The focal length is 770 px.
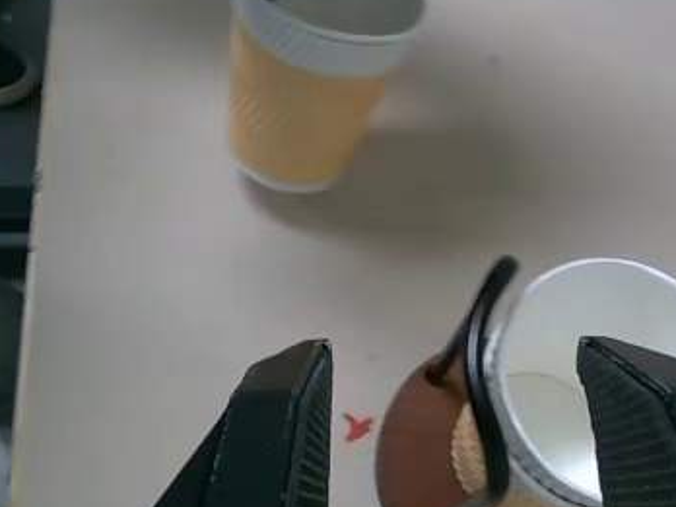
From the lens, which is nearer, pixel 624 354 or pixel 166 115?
pixel 624 354

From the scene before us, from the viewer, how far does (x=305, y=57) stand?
0.893 feet

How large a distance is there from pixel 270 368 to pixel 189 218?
0.265m

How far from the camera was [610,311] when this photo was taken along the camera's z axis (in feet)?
0.768

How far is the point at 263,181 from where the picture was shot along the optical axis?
1.087 feet

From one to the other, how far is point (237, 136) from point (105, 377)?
4.42 inches

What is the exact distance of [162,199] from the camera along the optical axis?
348 millimetres

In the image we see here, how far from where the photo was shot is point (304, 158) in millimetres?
317

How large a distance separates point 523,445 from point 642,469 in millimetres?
124

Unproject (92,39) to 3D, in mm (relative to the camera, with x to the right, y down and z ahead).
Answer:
(-120, -104, 384)

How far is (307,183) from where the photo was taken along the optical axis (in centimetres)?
33.1

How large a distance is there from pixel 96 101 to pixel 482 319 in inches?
9.68

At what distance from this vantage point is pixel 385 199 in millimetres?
355

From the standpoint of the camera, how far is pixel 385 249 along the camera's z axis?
0.344m

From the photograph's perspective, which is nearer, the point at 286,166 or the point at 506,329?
the point at 506,329

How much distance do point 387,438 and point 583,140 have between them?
0.183m

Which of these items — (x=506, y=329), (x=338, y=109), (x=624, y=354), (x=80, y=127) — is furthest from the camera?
(x=80, y=127)

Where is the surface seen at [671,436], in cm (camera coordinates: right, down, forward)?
(3.2, 1.8, 7.2)

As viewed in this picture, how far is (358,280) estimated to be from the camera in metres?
0.337

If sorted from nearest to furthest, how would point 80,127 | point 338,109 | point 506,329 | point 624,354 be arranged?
1. point 624,354
2. point 506,329
3. point 338,109
4. point 80,127

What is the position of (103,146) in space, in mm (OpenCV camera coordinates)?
(-107, -49, 358)

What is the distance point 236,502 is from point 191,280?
0.272 m
